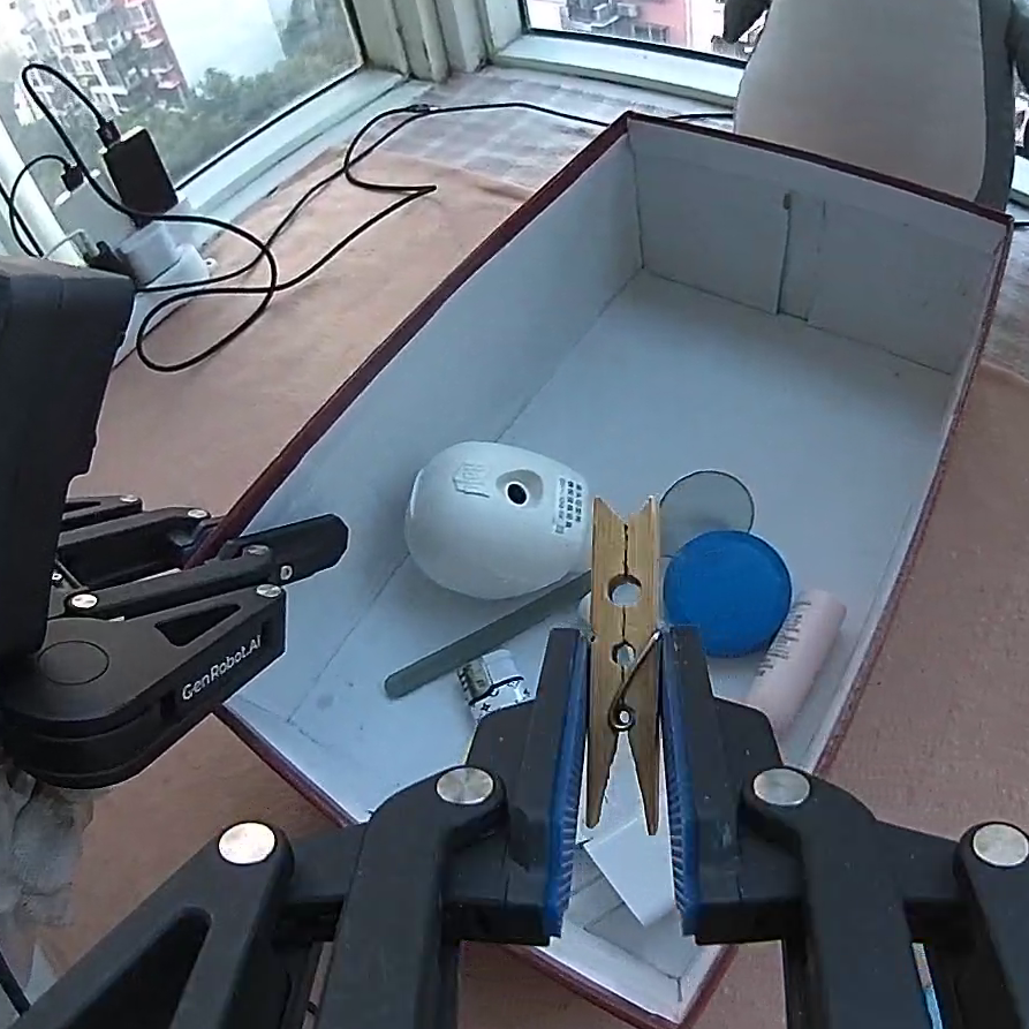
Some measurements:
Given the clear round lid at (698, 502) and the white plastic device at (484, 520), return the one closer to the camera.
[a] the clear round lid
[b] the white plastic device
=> b
